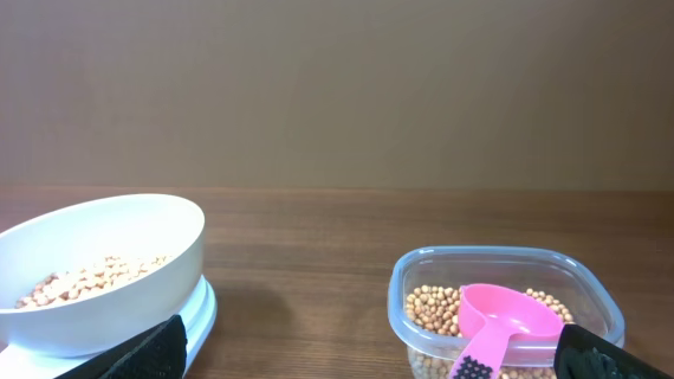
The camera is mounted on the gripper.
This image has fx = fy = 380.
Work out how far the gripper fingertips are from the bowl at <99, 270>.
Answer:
That's about 13.3 in.
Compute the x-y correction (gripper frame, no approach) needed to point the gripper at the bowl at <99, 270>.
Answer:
Shift 9.5 in to the left and 4.8 in down.
